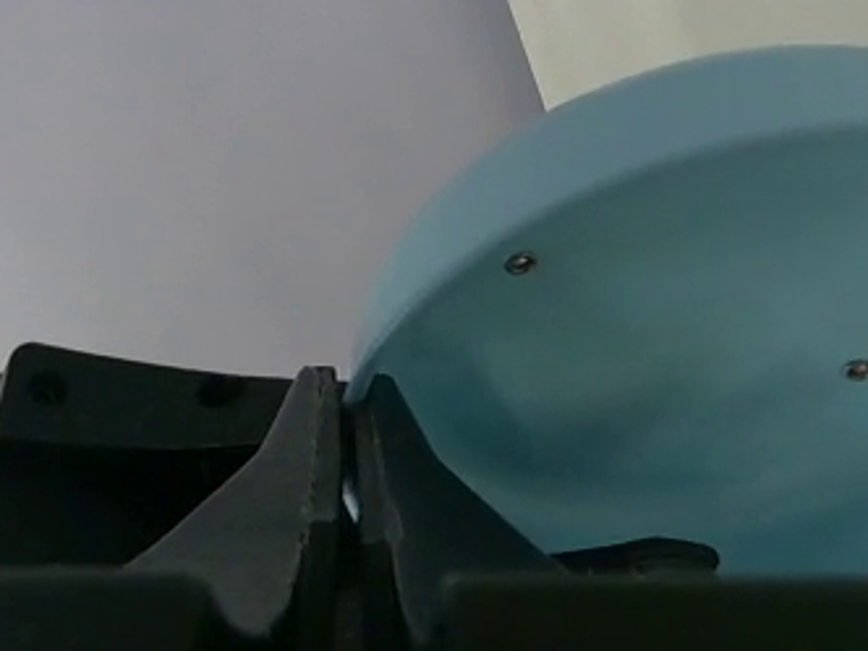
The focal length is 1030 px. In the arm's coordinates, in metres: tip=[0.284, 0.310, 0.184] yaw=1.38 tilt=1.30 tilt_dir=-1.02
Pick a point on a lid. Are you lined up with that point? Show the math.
Lid: pixel (798, 320)
Where the gripper would land, going straight down: (488, 331)
Gap right in the picture ≈ 0.016 m
Gap up in the picture ≈ -0.003 m
Picture right, in the arm's axes = (cos(yaw), sin(yaw)) = (cos(1.38), sin(1.38)) = (0.190, 0.982)
Picture up, in the arm's axes = (-sin(yaw), cos(yaw)) = (-0.982, 0.190)
Move = gap right × picture right + gap up × picture up = 0.016 × (0.190, 0.982) + (-0.003) × (-0.982, 0.190) = (0.006, 0.015) m
Goal = tip + move = (0.284, 0.310) + (0.006, 0.015) = (0.290, 0.325) m
Length of the move = √(0.006² + 0.015²) = 0.016 m
Lined up (within 0.02 m)? 0.016 < 0.02, so yes
